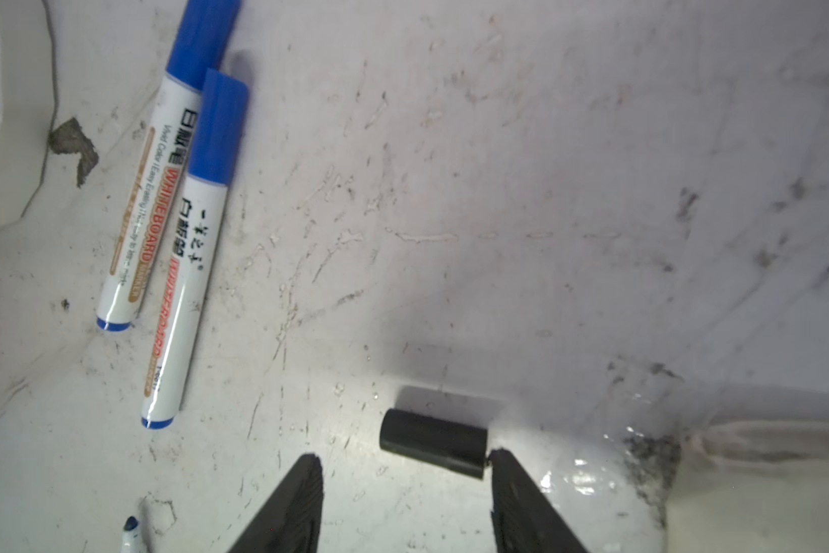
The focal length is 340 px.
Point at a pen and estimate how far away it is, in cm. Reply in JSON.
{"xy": [224, 92], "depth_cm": 11.5}
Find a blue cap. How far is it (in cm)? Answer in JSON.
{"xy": [211, 5], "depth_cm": 11.3}
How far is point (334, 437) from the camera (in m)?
0.13
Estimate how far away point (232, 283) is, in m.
0.14
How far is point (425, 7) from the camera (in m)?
0.10
